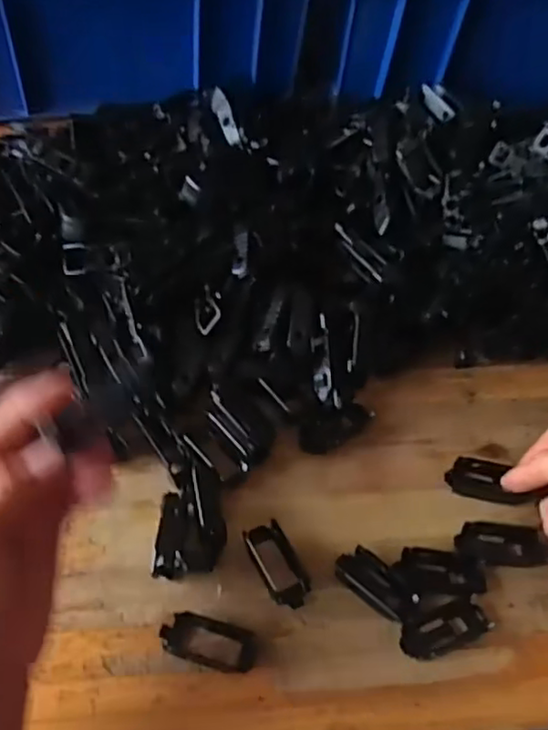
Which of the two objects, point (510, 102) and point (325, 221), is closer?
point (325, 221)

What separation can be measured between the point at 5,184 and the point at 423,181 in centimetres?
29.7

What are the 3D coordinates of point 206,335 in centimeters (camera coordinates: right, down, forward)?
(-4.4, -1.6, 42.1)

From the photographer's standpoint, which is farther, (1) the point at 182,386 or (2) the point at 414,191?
(2) the point at 414,191

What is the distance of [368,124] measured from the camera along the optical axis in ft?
1.760

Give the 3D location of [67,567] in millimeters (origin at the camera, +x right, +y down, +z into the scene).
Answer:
(-117, 115, 341)

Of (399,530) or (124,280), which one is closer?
(399,530)

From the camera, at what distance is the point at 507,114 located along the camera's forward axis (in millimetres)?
672

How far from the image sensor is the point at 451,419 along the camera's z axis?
0.435 metres

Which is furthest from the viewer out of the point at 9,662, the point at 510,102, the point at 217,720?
the point at 510,102

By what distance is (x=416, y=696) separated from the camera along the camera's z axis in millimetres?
317

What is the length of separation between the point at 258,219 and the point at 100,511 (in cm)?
23.1

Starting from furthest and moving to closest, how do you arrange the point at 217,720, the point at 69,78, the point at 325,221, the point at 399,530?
the point at 69,78
the point at 325,221
the point at 399,530
the point at 217,720

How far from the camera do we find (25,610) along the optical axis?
256 mm

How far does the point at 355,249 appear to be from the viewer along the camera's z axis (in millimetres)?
469

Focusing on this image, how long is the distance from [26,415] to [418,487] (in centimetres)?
24.1

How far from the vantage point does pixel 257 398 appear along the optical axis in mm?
410

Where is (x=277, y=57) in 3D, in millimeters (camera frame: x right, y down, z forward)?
(0, -250, 597)

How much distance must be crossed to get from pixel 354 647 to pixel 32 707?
6.67 inches

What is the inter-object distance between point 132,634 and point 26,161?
34.6 centimetres

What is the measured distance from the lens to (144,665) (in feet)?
1.016

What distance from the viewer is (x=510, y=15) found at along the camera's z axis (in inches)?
24.69

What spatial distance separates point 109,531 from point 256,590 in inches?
3.63
